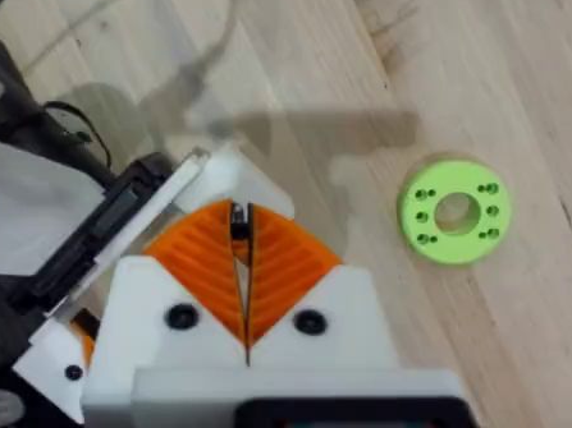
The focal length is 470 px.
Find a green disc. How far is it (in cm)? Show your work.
Location: (456, 243)
Edge pixels: (399, 212), (511, 212)
Size in pixels = 511 - 399 = 112 px
Real size ≈ 9.1 cm
Depth = focal length * real size / size in pixels = 470 * 9.1 / 112 = 38.2 cm
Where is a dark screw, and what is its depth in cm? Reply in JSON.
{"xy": [311, 321], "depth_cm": 12.5}
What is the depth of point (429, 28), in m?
0.392
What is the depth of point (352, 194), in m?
0.416
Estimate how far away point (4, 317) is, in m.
1.358
